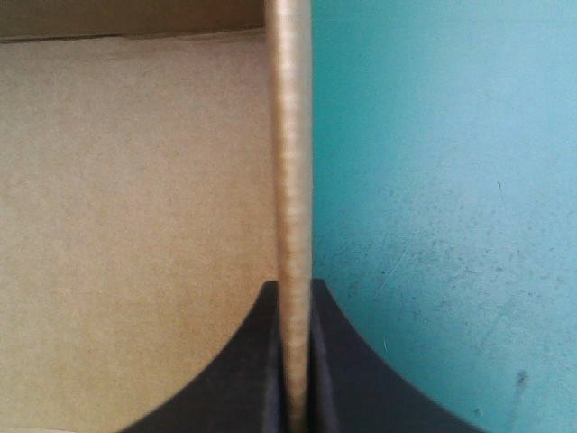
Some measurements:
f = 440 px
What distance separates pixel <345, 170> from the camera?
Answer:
42.2cm
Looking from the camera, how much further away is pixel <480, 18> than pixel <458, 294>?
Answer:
8.2cm
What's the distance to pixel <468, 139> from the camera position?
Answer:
38.9cm
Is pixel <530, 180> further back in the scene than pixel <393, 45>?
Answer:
no
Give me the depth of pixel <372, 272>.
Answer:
37.7cm
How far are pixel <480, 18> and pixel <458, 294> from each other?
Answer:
26.4cm
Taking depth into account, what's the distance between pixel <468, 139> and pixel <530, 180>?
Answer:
6.1cm
